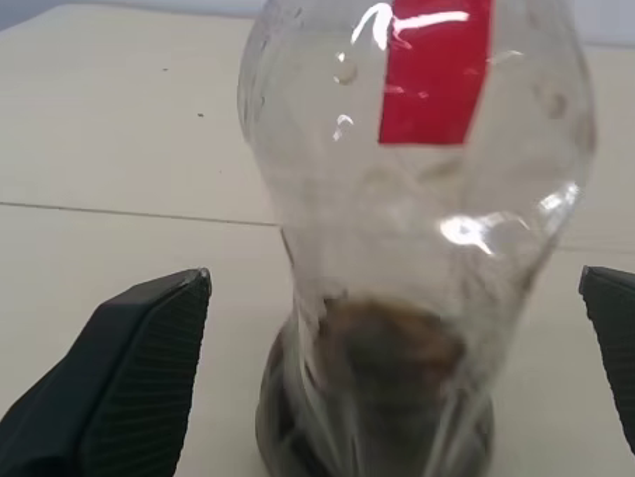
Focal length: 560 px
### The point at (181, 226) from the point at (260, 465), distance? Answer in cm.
12.4 cm.

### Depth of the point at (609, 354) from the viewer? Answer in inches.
3.6 in.

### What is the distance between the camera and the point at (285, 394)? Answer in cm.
13.4 cm.

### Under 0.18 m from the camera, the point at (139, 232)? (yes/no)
No.

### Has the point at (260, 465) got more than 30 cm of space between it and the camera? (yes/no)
No.

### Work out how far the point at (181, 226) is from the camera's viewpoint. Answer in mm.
236 mm.

